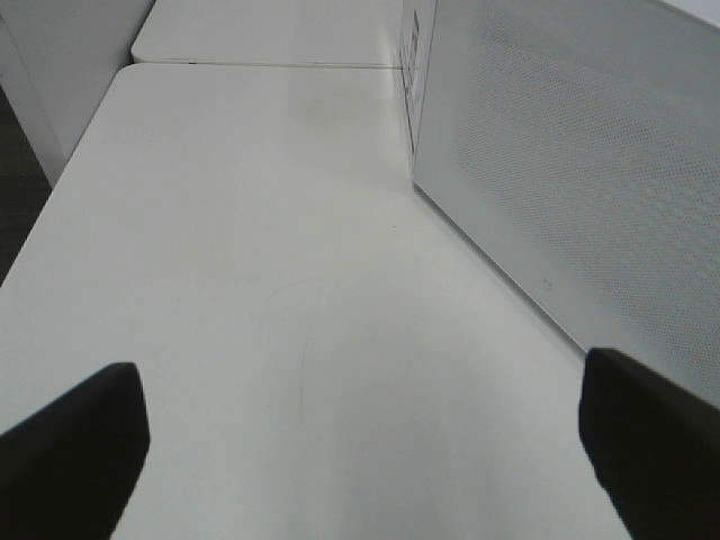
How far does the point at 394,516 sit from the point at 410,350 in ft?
0.373

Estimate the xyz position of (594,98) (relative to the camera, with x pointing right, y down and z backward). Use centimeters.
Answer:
(13.5, -8.4, -31.9)

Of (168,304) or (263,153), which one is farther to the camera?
(263,153)

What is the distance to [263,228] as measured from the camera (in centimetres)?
48.4

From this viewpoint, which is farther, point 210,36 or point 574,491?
point 210,36

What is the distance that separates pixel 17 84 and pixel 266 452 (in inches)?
15.02

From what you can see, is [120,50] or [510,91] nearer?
[510,91]

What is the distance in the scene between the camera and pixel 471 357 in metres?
0.399

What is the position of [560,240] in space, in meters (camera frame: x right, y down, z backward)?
(0.140, -0.004, -0.384)

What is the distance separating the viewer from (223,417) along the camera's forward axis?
364 mm

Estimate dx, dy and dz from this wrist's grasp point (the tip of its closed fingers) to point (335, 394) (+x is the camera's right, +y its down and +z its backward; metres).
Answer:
(-0.015, 0.069, -0.256)

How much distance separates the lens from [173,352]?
397 mm

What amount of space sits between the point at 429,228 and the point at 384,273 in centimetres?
6.7

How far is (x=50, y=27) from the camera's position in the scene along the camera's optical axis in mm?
510

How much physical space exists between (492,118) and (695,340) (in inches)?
7.62

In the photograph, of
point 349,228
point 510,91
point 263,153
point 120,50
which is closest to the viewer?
point 510,91

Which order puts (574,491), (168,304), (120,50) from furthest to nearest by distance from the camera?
(120,50) > (168,304) > (574,491)

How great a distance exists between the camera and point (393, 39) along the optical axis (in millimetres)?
722

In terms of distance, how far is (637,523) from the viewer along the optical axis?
0.332ft

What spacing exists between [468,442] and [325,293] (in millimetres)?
153

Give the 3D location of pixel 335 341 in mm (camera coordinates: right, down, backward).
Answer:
(-16, 70, -406)

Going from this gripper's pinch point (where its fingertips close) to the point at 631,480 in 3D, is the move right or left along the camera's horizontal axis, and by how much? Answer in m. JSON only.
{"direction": "right", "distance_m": 0.050}

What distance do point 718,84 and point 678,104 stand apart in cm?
2.2

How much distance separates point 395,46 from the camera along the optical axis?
2.324 feet

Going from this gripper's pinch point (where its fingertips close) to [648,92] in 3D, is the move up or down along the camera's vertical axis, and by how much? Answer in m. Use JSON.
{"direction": "up", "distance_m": 0.110}

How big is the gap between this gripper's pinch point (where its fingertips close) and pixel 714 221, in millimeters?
243

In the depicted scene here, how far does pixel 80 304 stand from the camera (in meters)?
0.425
